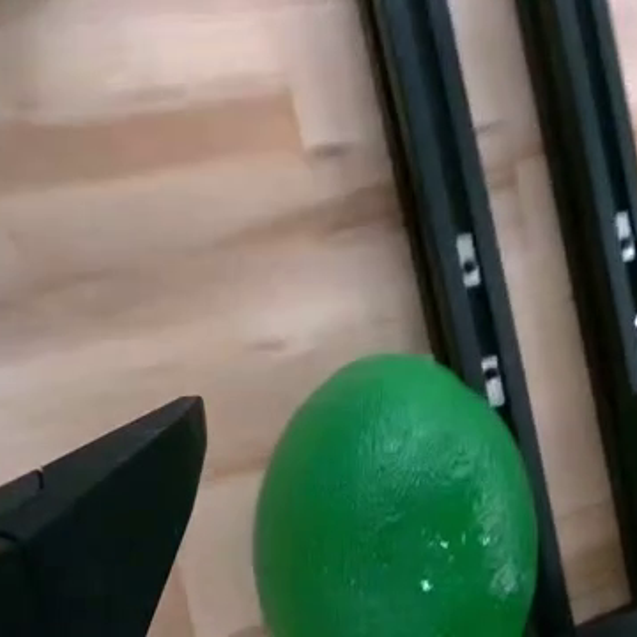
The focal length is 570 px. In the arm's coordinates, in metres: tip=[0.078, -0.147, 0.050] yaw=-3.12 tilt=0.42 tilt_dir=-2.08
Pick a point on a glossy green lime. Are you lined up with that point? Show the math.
Glossy green lime: at (397, 529)
Spot straight below the gripper: (386, 396)
Error right in the image ≈ -0.001 m
Error up in the image ≈ -0.027 m
Image right, in the arm's axes = (cos(yaw), sin(yaw)) = (cos(-3.12), sin(-3.12)) = (-1.000, -0.022)
Image up, in the arm's axes = (-sin(yaw), cos(yaw)) = (0.022, -1.000)
Move = error right × image right + error up × image up = -0.001 × (-1.000, -0.022) + (-0.027) × (0.022, -1.000) = (0.000, 0.027) m
New position = tip + move = (0.078, -0.147) + (0.000, 0.027) = (0.078, -0.120) m
Distance to move = √(0.000² + 0.027²) = 0.027 m
Lined up (within 0.02 m)? 0.027 ≥ 0.02, so no
